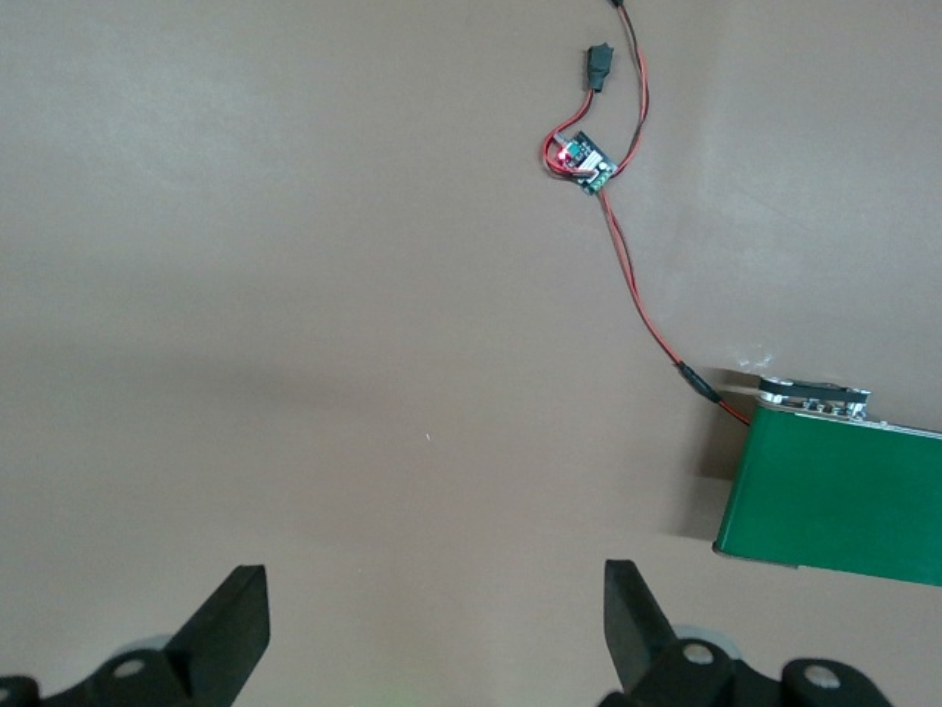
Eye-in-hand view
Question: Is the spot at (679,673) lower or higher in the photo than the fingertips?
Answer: The spot at (679,673) is lower in the photo.

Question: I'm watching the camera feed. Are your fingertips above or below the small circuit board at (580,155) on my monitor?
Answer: The fingertips appear below the small circuit board at (580,155) in the picture.

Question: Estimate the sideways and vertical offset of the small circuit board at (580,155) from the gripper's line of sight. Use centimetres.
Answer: The planar move that aligns the end effector with the small circuit board is 10.6 cm right and 21.8 cm up.

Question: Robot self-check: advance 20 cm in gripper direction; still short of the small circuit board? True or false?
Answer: true

